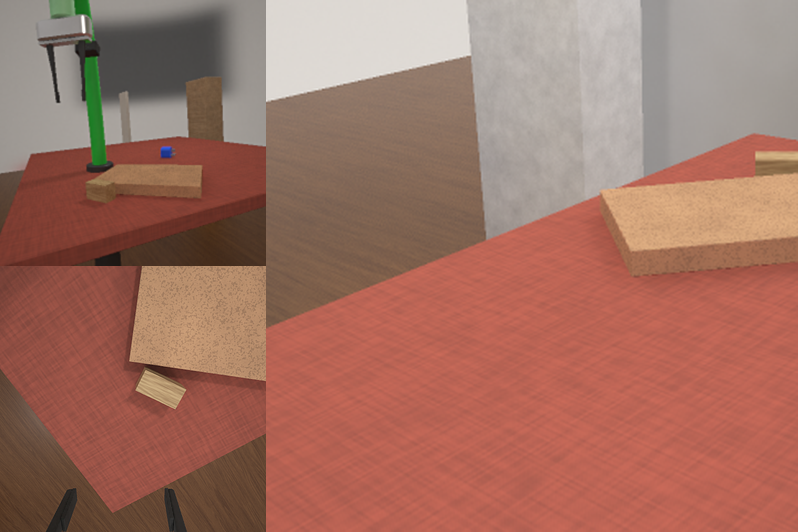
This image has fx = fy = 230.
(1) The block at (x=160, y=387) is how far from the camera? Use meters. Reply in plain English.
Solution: It's roughly 0.287 m from the lens.
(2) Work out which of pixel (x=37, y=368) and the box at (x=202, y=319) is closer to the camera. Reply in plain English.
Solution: The nearer one is the box at (x=202, y=319).
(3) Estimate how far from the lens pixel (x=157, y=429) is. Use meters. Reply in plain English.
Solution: 0.341 m.
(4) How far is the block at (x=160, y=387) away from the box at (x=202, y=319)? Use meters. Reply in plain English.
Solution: About 0.096 m, straight-line.
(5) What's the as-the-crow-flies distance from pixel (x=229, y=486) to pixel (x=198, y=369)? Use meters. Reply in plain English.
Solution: roughly 1.211 m
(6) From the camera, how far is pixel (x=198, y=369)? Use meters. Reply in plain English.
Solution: Looks like 0.291 m.
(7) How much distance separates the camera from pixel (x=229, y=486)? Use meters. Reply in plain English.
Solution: It's roughly 1.279 m from the lens.
